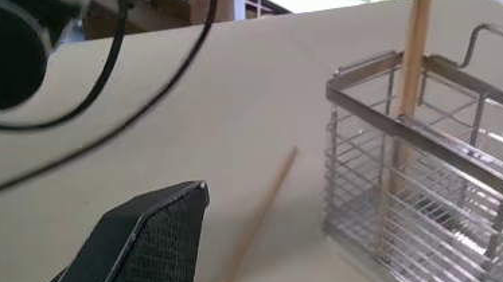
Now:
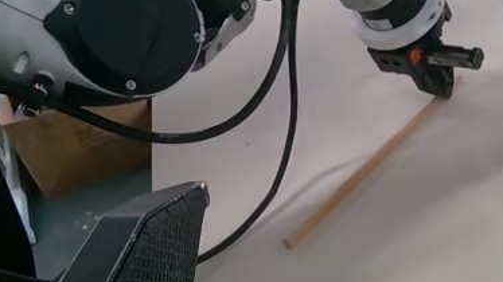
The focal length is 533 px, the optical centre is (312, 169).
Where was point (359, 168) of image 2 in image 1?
hidden
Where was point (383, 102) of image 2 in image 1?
[216, 166]
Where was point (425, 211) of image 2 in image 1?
[245, 272]
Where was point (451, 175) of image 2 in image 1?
[270, 237]
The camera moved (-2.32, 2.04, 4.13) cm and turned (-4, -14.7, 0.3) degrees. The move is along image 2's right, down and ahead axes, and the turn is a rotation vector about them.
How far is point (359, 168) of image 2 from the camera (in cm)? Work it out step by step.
In image 1: hidden, so can't triangulate
Depth ≈ 39.7 cm
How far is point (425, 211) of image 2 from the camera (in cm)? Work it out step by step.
In image 1: (245, 272)
Lens distortion: small
Corrected for the turn = (245, 272) rotated by (4, 14.7, -0.3) degrees = (383, 234)
Shift in x = 383 - 425 = -42 px
Pixels from centre = 383 - 312 = 71 px
Depth = (focal length · move right - pixels from centre · move ahead) / shift = (533 · (-2.32) - 71 · 4.13) / (-42) = (-1236.56 - 293.23) / (-42) = -1529.79 / (-42) = 36.4 cm
